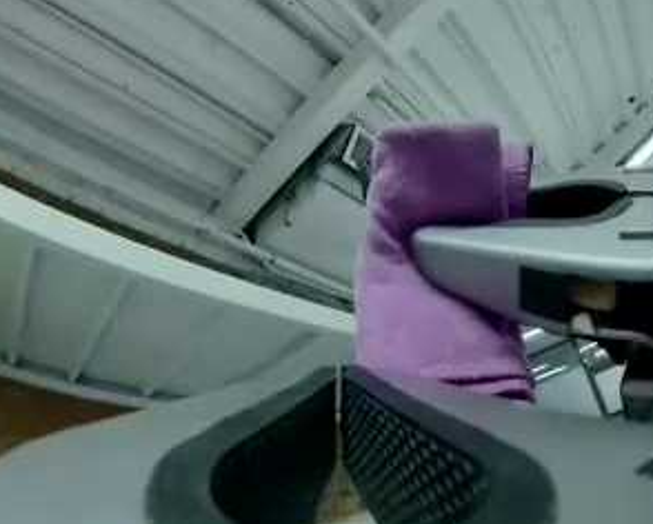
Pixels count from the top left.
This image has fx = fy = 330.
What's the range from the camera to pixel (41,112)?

1099 mm

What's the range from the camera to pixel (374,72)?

1122 mm

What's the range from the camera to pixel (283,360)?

855 mm

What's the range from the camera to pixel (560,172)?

2120 mm

